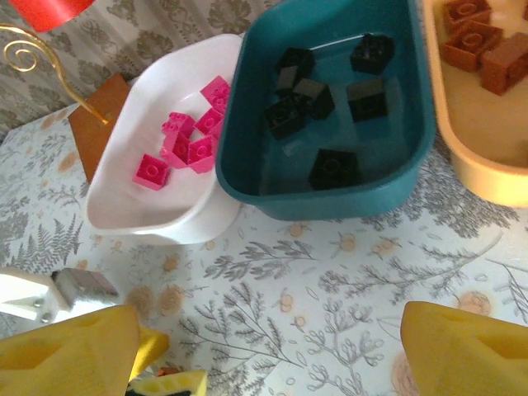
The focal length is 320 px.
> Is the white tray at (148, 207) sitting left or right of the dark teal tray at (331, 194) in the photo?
left
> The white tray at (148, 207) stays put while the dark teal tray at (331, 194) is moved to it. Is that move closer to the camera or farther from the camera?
farther
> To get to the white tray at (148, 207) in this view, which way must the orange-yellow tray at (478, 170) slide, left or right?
left
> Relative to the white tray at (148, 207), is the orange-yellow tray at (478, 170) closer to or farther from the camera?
closer
